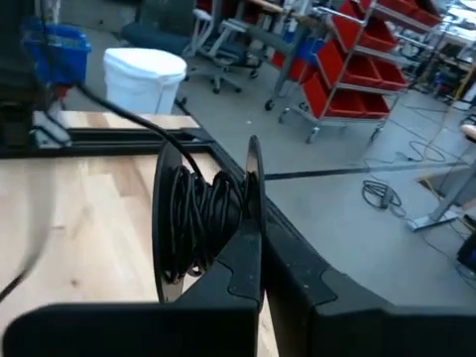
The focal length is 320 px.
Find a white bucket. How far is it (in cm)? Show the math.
Location: (145, 72)
Edge pixels: (105, 80), (180, 80)
Apparent size = 180 - 105 = 75 px
Actual size ≈ 38.4 cm
Depth = focal length × actual size / apparent size = 320 × 38.4 / 75 = 163.8 cm
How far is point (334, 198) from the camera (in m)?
2.332
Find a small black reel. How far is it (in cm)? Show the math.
Location: (244, 204)
Edge pixels: (152, 222), (265, 216)
Apparent size = √((265 - 152)² + (222 - 216)²) = 113 px
Actual size ≈ 3.8 cm
Depth = focal length × actual size / apparent size = 320 × 3.8 / 113 = 10.8 cm
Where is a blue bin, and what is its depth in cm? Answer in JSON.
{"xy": [69, 46], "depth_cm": 169.5}
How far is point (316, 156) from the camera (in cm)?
284.5
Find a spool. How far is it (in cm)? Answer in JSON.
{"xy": [169, 158], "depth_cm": 12.0}
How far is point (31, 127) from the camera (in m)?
0.511
